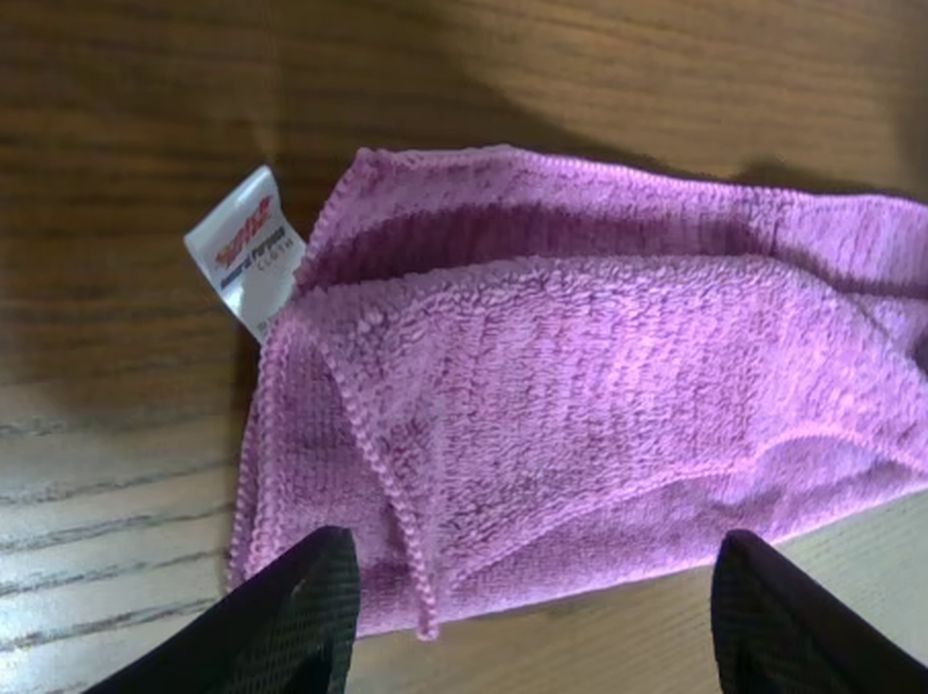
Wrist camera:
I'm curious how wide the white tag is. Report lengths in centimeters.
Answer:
2.0
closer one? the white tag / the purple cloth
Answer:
white tag
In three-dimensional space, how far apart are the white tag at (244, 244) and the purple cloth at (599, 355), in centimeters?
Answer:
8.6
